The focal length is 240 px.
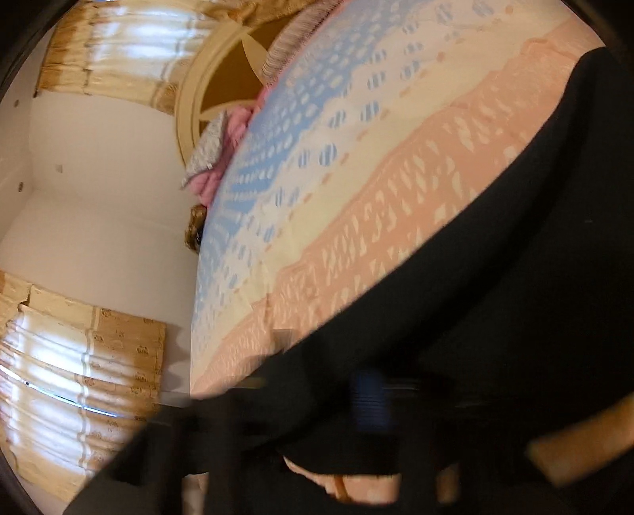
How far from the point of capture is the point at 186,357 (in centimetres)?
149.3

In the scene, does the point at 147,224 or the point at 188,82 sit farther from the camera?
the point at 147,224

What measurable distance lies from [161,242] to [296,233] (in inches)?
82.87

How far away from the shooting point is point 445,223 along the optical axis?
0.122 m

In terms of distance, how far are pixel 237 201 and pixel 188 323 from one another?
139.2 cm

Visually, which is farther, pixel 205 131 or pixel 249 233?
pixel 205 131

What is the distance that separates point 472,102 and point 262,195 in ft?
1.289

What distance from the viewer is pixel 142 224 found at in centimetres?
182.7

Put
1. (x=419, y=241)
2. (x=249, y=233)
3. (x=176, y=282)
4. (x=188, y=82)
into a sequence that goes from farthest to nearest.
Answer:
(x=176, y=282)
(x=188, y=82)
(x=249, y=233)
(x=419, y=241)

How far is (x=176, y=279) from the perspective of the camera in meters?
1.773

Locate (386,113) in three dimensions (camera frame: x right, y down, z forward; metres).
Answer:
(0.067, -0.156, 0.195)

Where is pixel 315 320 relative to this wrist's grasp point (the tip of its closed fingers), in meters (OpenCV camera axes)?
(-0.003, 0.005, 0.079)

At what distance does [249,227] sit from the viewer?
1.482ft

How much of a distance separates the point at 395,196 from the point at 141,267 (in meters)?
2.092

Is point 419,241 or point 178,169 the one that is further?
point 178,169

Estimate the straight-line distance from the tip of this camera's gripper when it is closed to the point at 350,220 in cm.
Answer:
11.3

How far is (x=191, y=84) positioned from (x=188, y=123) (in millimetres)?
290

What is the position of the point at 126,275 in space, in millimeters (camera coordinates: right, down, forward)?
(-1515, 20, 1494)

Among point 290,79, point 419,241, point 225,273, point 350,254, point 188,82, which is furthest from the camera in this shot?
point 188,82

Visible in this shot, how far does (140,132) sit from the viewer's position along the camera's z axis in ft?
3.935

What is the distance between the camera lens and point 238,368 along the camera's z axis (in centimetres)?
35.2

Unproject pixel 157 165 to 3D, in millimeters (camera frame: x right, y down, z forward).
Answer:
(-1243, -834, 1459)

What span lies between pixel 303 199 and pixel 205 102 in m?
1.520

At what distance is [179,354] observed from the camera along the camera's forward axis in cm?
147.2

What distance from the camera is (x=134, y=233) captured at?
1.725 metres

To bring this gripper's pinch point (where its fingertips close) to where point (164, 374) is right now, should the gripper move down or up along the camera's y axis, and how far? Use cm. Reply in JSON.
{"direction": "down", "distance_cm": 65.4}

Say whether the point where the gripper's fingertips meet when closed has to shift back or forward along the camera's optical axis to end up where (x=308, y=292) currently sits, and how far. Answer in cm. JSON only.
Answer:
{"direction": "forward", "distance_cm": 10.1}
